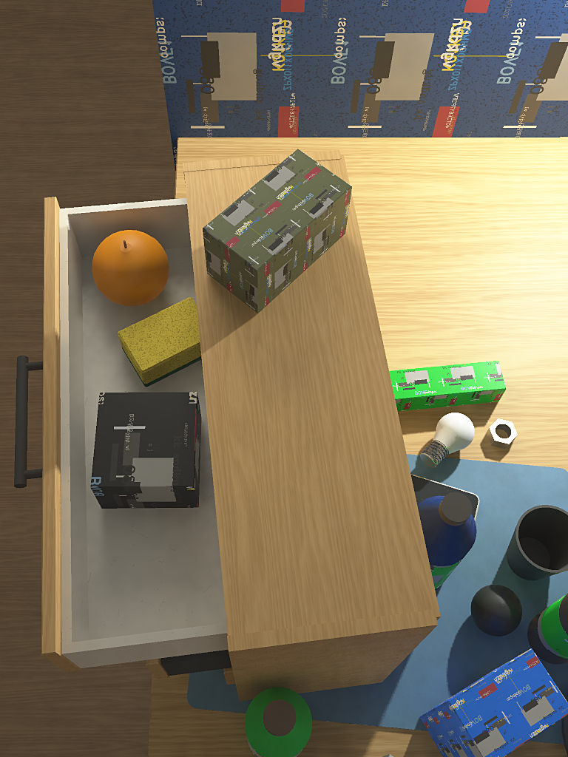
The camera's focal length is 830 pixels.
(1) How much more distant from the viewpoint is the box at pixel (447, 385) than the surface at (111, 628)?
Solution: It's 33.8 cm deeper.
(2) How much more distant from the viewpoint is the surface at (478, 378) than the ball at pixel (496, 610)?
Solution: It's 15.6 cm deeper.
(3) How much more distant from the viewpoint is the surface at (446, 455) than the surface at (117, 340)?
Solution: It's 17.2 cm deeper.
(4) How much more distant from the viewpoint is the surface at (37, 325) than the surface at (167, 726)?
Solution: It's 129.2 cm deeper.
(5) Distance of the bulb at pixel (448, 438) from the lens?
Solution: Around 102.9 cm.
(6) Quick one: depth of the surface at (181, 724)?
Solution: Looks like 91.0 cm.
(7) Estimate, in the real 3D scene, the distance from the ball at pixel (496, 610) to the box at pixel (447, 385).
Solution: Approximately 29.1 cm.
